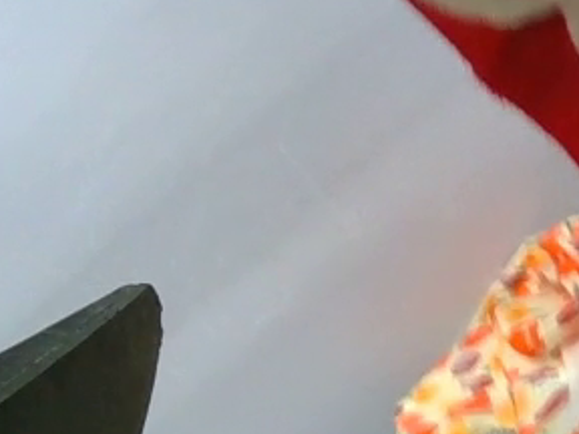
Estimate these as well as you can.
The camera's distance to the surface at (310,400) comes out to 0.760 m.
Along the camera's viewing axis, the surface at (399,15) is 0.709 m out.
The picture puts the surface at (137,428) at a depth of 0.142 m.
